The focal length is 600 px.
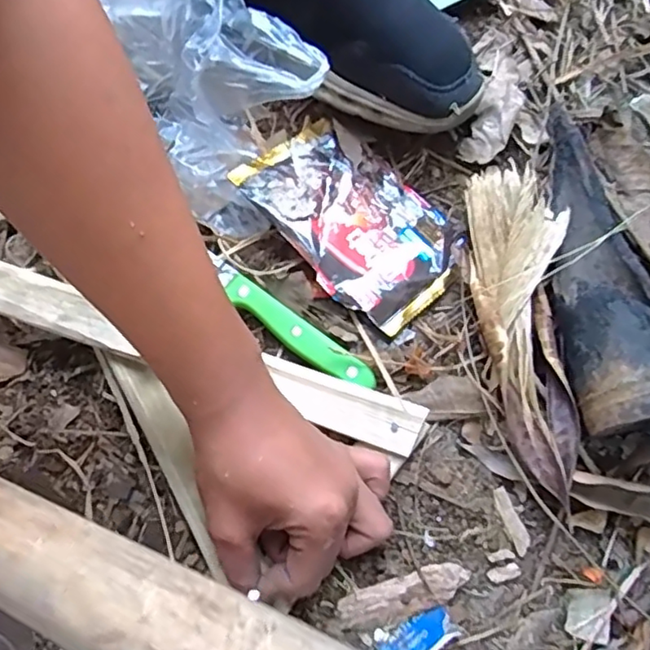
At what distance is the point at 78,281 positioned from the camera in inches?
11.10

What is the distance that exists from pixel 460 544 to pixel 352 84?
306mm

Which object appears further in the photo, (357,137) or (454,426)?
(357,137)

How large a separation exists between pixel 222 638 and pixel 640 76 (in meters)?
0.473

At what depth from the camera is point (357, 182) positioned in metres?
0.425

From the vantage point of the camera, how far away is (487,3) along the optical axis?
0.472 m

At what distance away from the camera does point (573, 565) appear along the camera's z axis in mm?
347

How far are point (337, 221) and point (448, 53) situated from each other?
0.134 meters

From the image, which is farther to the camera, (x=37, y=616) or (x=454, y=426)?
(x=454, y=426)

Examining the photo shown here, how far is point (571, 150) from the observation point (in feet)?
1.345

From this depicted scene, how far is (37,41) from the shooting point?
22.2 centimetres

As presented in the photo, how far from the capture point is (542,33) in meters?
0.457

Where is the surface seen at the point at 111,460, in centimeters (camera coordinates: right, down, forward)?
(-13.6, 8.6, 38.2)

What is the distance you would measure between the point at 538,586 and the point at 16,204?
335mm

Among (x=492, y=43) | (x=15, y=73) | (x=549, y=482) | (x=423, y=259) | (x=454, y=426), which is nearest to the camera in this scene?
(x=15, y=73)

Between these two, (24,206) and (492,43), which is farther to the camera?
(492,43)

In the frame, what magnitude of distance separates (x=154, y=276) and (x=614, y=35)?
0.408m

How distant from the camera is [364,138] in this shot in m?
0.433

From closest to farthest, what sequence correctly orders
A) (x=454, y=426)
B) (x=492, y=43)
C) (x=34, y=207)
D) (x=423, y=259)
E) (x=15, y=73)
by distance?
(x=15, y=73) < (x=34, y=207) < (x=454, y=426) < (x=423, y=259) < (x=492, y=43)

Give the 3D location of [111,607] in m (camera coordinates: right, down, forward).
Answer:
(-0.077, 0.102, 0.217)

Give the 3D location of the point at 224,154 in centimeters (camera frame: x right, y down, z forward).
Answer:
(-7.1, -12.0, 42.4)

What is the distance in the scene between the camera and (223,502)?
1.002 ft

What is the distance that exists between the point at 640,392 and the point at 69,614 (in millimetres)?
284
